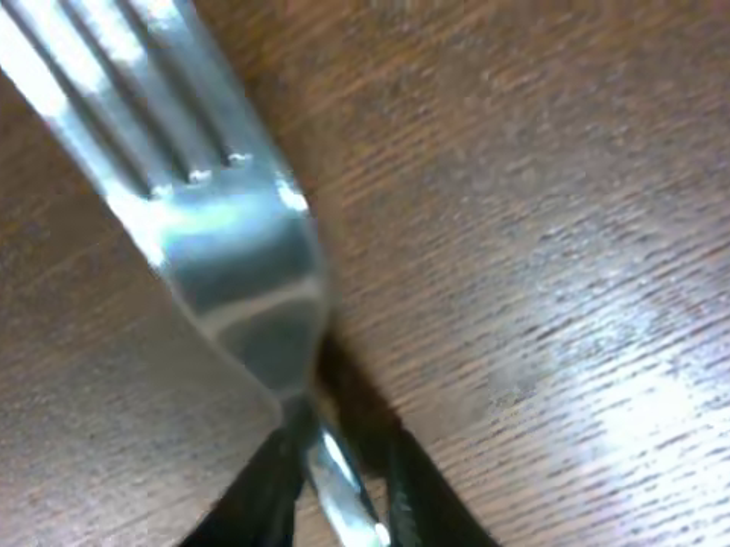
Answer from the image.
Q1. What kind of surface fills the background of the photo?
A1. Dark brown wood-grain surface

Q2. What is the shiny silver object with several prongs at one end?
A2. It is a metal fork.

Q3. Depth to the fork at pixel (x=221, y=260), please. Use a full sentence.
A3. The fork at pixel (x=221, y=260) sits 8.0 cm from the camera.

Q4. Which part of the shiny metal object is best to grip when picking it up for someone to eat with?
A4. Grip it by the handle, keeping clear of the end that touches food.

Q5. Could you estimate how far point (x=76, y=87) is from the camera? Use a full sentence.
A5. The range from the camera to point (x=76, y=87) is 7.1 cm.

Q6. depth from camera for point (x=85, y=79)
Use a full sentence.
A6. The range from the camera to point (x=85, y=79) is 7.1 cm.

